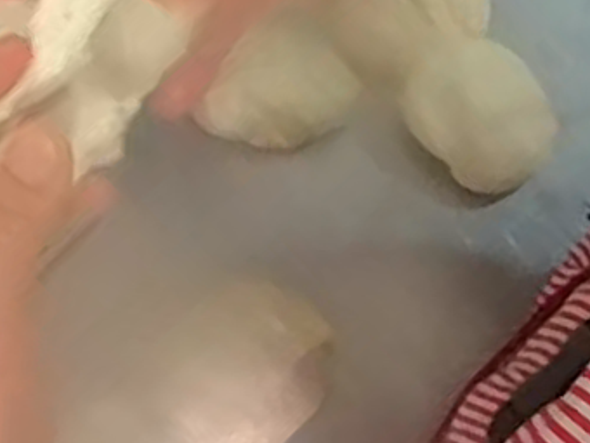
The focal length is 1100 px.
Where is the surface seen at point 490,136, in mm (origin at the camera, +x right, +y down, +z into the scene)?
(97, -42, 540)

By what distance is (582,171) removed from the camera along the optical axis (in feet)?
1.79

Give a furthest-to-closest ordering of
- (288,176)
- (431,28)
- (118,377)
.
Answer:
(288,176), (431,28), (118,377)

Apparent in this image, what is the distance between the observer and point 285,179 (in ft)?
1.97

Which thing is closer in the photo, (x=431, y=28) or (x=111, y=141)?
(x=111, y=141)

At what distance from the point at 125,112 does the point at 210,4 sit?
1.55 inches

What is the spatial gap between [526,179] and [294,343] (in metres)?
0.14

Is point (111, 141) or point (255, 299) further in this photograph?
point (255, 299)

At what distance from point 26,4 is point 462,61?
0.30 metres

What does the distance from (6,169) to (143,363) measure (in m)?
0.25

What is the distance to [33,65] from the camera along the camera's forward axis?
0.893ft

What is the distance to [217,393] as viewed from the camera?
0.50 metres

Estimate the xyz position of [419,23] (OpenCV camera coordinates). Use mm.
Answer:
(62, -99, 541)

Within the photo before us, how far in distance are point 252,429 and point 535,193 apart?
185 mm

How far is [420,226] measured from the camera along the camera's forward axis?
0.58 meters

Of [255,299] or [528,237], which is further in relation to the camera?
[528,237]

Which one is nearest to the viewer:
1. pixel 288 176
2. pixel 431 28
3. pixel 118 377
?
pixel 118 377

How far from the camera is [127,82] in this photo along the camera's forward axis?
0.974 feet

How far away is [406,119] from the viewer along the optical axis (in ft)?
1.82

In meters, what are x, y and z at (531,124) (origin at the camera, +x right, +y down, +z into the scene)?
(0.119, -0.049, 0.544)

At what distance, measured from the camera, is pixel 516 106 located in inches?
21.35

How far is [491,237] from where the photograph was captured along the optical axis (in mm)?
568

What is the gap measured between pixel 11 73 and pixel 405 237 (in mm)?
352
